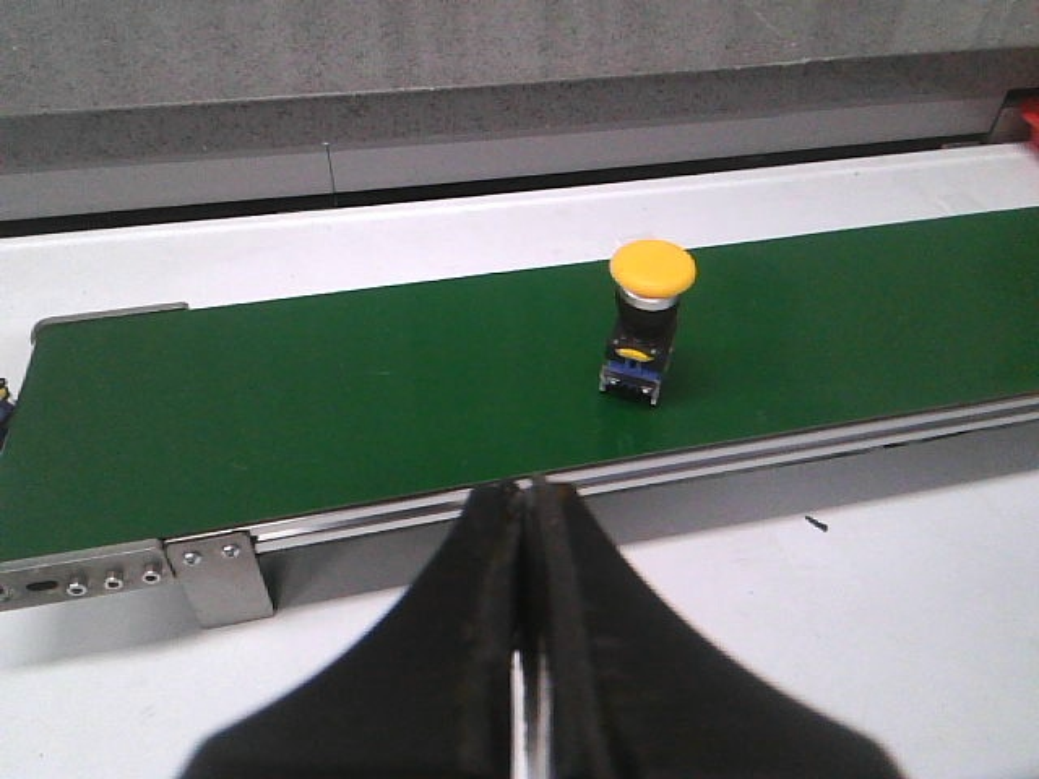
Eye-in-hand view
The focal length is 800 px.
**Question:** I'm wondering whether the yellow button at x=651, y=268 is less wide than 2.4 inches.
**Answer:** Yes

**Question:** How much distance separates the camera from the yellow button at x=651, y=268 (inches)? Digits only.
**Answer:** 14.1

